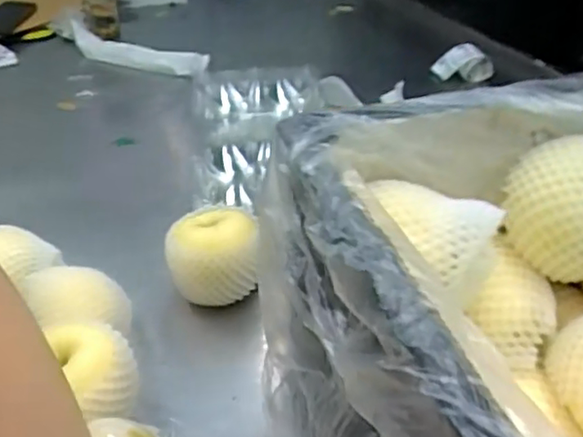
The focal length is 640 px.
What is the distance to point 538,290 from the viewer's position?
456 millimetres

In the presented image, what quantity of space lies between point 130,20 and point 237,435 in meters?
1.241

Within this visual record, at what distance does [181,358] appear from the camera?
62.1 centimetres

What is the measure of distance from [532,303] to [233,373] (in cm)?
28.1

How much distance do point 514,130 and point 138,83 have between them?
2.868 ft

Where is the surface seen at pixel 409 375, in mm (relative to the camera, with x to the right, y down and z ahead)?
(46, 61, 253)

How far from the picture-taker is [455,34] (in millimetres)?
1333

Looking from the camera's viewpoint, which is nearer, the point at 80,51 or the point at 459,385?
the point at 459,385

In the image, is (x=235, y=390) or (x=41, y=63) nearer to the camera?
(x=235, y=390)

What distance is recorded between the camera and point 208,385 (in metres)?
0.589

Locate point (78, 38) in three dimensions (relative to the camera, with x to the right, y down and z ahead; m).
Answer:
(-0.439, -0.370, 1.316)

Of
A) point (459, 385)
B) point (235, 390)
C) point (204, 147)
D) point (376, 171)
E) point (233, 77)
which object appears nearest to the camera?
point (459, 385)

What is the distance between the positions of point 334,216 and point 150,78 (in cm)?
93.2

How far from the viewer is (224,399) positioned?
0.574m

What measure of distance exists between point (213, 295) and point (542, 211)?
1.112ft

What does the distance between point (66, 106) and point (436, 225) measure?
35.22 inches

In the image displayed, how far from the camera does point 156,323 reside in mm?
657

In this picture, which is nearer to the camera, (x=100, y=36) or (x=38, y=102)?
(x=38, y=102)

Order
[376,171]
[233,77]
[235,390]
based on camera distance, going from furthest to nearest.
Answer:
[233,77], [235,390], [376,171]

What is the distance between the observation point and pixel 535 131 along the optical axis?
469mm

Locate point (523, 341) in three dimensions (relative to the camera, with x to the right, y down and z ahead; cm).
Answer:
(15.9, 8.4, 44.3)

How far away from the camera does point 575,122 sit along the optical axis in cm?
45.9

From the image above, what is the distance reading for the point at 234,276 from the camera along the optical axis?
639 millimetres
